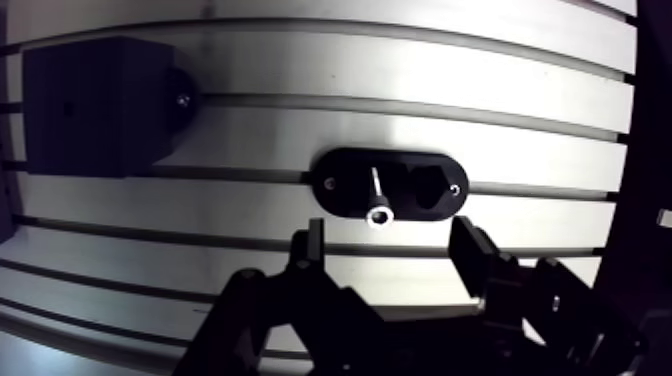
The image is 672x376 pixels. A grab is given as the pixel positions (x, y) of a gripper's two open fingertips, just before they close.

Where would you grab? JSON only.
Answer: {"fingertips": [[390, 147], [397, 233]]}

